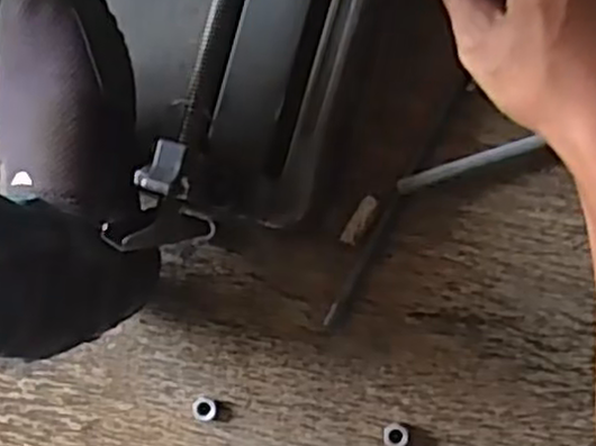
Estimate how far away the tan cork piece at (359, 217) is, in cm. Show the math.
Opposite edges: (375, 197), (346, 244)
True size ≈ 4.3 cm
Size in the image = sqrt((375 - 346)^2 + (244 - 197)^2) = 55 px
Focal length ≈ 790 px
Distance = focal length * true size / size in the image = 790 * 4.3 / 55 = 61.8 cm
